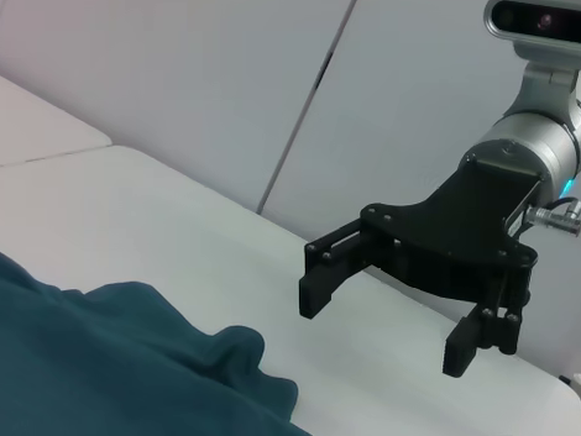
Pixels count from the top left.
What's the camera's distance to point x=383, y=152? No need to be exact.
approximately 32 in
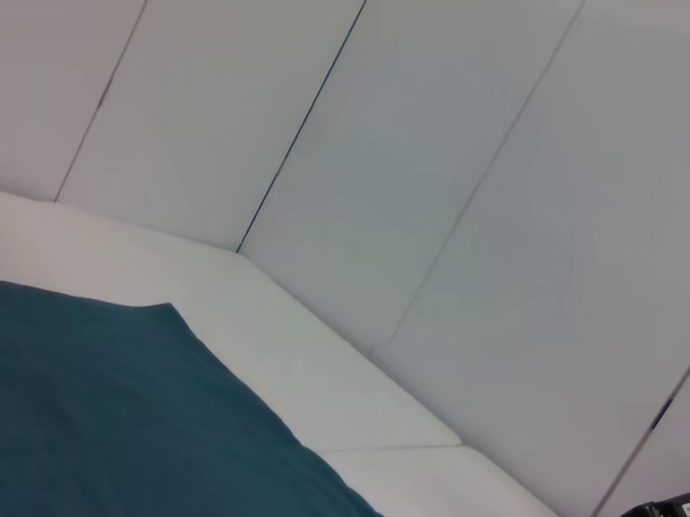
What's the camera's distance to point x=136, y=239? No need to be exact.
approximately 39 in
